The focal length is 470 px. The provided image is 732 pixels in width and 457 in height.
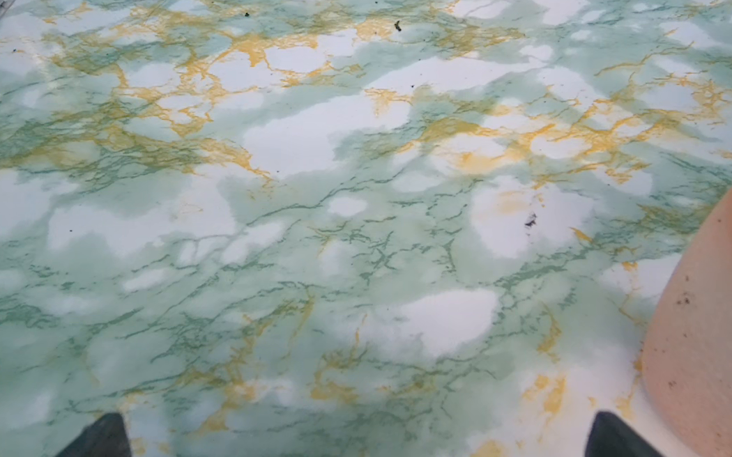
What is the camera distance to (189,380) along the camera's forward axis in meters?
0.18

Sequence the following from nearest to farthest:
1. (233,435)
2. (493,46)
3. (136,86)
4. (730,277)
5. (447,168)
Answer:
(730,277)
(233,435)
(447,168)
(136,86)
(493,46)

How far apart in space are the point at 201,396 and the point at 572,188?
0.605 feet

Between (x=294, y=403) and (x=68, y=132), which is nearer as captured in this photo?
(x=294, y=403)

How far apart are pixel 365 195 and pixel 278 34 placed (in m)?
0.14

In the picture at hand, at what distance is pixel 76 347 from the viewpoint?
0.18m

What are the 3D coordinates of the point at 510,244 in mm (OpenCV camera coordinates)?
(65, 5, 213)

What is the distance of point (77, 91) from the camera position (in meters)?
0.26

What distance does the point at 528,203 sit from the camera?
0.23m

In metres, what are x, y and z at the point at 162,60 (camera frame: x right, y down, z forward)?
(-0.126, -0.099, 0.279)

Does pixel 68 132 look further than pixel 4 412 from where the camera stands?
Yes

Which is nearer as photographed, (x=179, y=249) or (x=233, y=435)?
(x=233, y=435)

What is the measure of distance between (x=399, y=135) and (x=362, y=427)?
0.447 ft

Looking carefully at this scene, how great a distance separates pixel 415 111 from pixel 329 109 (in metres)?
0.05

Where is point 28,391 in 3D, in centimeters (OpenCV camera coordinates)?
(-12.3, 5.4, 17.6)

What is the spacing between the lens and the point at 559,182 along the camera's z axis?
0.760ft

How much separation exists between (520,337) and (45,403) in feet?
0.58

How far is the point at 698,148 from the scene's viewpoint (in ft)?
0.81

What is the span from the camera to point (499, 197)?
0.742ft

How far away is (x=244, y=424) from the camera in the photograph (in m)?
0.17

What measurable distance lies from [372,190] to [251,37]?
143 millimetres

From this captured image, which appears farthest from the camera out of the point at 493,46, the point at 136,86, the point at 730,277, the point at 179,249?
the point at 493,46

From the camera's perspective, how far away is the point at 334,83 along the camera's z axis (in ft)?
0.89
